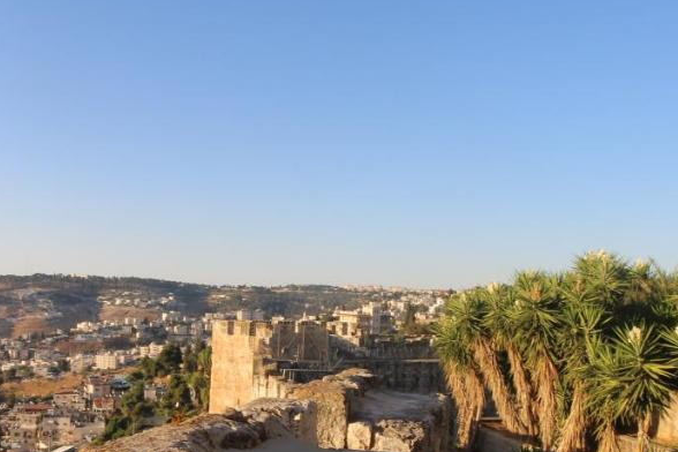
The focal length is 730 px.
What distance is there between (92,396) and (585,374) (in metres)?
51.4

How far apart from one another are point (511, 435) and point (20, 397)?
6312 cm

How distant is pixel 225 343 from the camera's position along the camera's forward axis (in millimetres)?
22576

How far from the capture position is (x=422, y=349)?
1255 inches

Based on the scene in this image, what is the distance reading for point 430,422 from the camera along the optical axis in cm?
609

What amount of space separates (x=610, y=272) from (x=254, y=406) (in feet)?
44.0

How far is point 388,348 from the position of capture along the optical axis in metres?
31.2

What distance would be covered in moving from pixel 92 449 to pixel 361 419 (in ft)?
10.3

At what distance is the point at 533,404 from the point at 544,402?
1.11 meters

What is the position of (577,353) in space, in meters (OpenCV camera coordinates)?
(4.88, 2.69, 15.09)

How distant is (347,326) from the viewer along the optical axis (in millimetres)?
40927

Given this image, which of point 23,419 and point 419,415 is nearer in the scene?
point 419,415

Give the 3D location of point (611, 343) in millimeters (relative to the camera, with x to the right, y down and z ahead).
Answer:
(5443, 2418, 14777)

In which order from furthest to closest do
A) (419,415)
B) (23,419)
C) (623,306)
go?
(23,419) > (623,306) > (419,415)

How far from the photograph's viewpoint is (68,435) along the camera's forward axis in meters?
45.9

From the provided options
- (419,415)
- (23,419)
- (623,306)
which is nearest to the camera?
(419,415)

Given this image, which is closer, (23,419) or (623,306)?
(623,306)

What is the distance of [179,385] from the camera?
39244mm

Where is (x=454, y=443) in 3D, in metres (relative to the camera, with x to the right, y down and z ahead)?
(3.17, 6.02, 19.57)

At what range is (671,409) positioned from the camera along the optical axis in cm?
1499

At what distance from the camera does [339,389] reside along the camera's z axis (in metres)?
5.73

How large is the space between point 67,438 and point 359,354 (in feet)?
87.6
